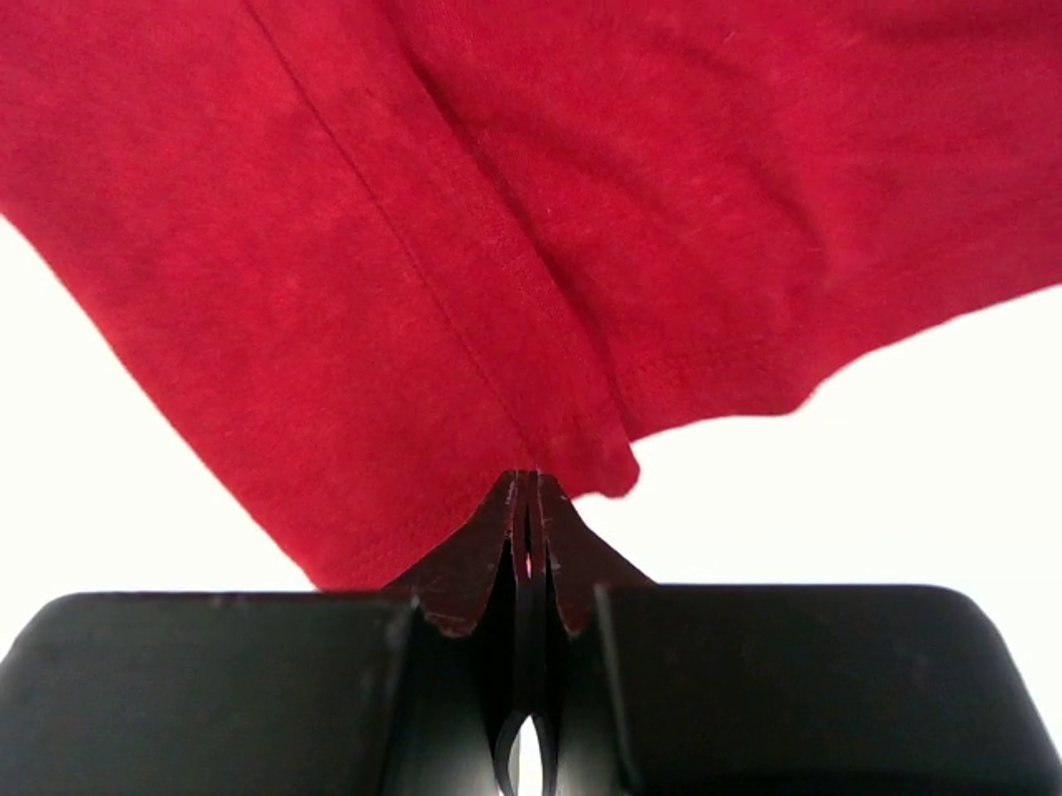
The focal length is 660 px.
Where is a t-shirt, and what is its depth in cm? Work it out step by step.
Position in the image: (498, 216)
Opposite edges: (72, 294), (1023, 294)
Size in pixels = 1023 - 72 = 951 px
Real size ~ 24.8 cm
Depth = focal length * real size / size in pixels = 660 * 24.8 / 951 = 17.2 cm
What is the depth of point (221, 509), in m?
0.196
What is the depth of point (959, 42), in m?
0.145
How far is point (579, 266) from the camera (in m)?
0.166
